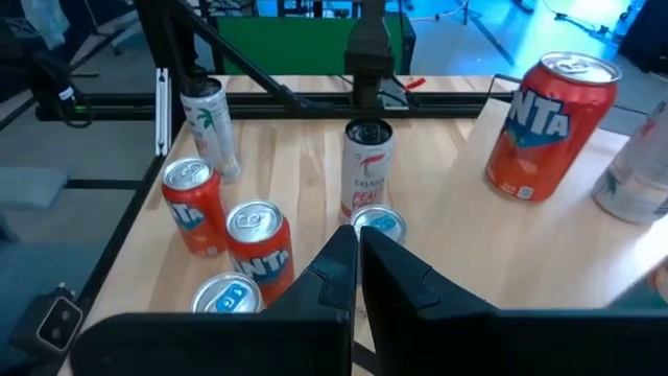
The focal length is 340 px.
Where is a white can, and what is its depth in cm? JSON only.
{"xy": [367, 136], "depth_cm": 37.8}
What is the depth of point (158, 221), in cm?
48.0
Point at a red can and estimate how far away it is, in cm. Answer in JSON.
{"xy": [565, 95], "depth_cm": 24.5}
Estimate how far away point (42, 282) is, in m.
0.405
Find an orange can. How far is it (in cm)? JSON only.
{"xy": [258, 226], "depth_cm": 32.3}
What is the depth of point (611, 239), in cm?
28.7
